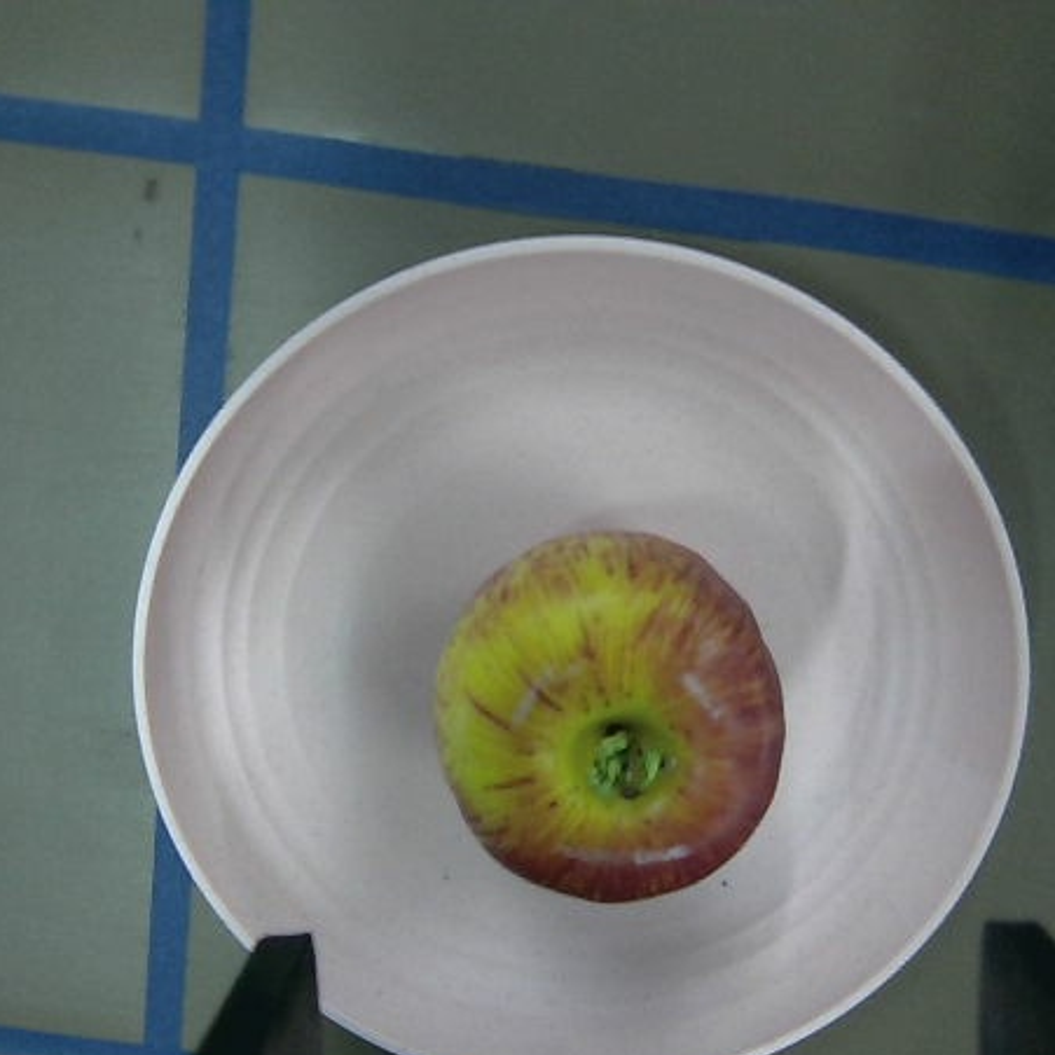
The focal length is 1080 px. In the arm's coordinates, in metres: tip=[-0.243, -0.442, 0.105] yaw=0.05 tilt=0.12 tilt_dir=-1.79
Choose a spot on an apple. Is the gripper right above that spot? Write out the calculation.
Apple: at (611, 716)
Spot straight below the gripper: (630, 839)
Error right in the image ~ -0.004 m
Error up in the image ~ 0.021 m
Image right, in the arm's axes = (cos(yaw), sin(yaw)) = (cos(0.05), sin(0.05)) = (0.999, 0.050)
Image up, in the arm's axes = (-sin(yaw), cos(yaw)) = (-0.050, 0.999)
Move = error right * image right + error up * image up = -0.004 * (0.999, 0.050) + 0.021 * (-0.050, 0.999) = (-0.005, 0.021) m
Goal = tip + move = (-0.243, -0.442) + (-0.005, 0.021) = (-0.248, -0.421) m
Length of the move = sqrt((-0.005)**2 + 0.021**2) = 0.022 m
Lined up (within 0.02 m)? 0.022 >= 0.02, so no
